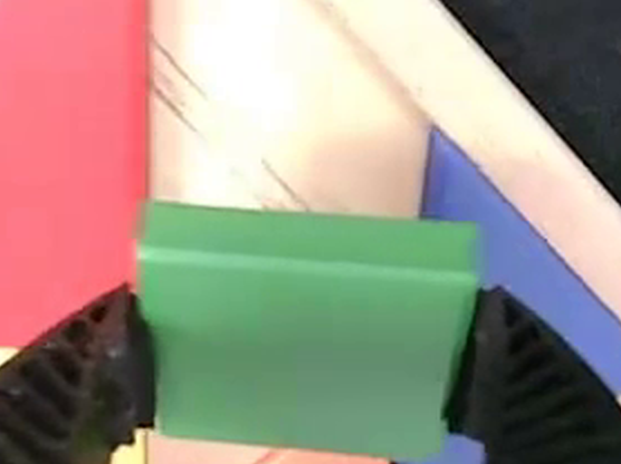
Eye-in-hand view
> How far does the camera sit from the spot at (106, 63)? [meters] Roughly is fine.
Approximately 0.13 m.
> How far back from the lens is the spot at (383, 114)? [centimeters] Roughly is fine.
Its depth is about 13 cm.
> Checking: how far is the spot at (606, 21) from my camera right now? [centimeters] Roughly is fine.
Looks like 13 cm.
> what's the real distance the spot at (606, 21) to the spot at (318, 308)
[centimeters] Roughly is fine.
Around 5 cm, point to point.
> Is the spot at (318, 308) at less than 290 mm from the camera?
yep
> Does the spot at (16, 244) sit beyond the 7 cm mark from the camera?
yep
